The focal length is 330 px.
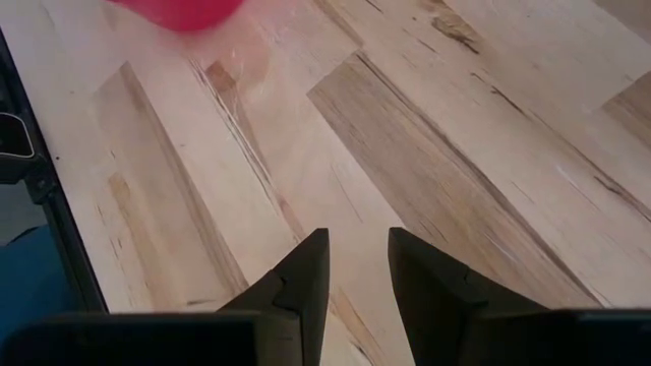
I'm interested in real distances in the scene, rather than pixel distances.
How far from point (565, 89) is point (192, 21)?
22.2 cm

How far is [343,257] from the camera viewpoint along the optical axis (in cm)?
16.9

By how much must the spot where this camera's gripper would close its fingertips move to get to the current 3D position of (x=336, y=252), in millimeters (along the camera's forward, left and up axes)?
(62, 9, -16)

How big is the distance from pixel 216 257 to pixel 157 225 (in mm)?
50

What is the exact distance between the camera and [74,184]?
0.237m

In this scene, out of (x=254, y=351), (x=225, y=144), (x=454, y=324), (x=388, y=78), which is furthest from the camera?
(x=225, y=144)

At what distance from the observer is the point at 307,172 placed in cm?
18.2

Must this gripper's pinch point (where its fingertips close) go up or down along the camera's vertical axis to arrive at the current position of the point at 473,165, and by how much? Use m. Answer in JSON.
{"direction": "up", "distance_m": 0.028}

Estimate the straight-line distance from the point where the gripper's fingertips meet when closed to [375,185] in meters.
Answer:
0.064

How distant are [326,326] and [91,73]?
0.837 feet

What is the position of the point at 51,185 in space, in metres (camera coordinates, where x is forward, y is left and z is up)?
(0.239, 0.206, 0.000)

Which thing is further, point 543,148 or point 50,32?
point 50,32

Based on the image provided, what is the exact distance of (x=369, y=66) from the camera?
180 millimetres

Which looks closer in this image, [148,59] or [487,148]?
[487,148]

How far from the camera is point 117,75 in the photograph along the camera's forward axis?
0.792 feet

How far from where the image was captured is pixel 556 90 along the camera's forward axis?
0.492 feet

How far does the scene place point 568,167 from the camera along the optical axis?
14.4 cm

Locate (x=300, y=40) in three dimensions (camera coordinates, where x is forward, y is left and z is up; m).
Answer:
(0.197, 0.019, 0.087)

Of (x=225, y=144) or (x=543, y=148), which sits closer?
(x=543, y=148)

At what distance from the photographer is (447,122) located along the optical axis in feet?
0.535

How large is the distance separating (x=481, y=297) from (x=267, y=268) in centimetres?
13.8

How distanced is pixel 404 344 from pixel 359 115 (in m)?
0.116

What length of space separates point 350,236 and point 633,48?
152mm

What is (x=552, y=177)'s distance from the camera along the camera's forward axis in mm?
145

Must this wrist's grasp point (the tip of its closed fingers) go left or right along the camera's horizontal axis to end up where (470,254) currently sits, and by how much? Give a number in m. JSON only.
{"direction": "right", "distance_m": 0.052}

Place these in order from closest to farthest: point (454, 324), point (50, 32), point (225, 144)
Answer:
point (454, 324), point (225, 144), point (50, 32)

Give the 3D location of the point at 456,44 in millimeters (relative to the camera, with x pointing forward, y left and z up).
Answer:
(167, -63, 72)
